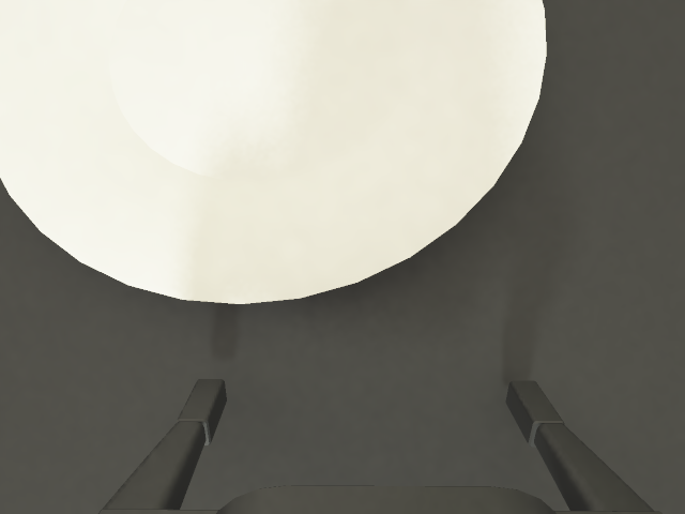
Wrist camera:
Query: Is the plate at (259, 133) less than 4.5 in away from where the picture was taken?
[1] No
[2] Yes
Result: 1
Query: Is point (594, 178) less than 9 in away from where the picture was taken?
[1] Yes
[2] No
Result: 1
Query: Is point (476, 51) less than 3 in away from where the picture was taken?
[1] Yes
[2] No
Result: 2
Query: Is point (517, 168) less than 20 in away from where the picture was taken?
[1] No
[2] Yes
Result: 2
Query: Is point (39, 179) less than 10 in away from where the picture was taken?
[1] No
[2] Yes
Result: 2
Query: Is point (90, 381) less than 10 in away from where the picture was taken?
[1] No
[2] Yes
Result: 2
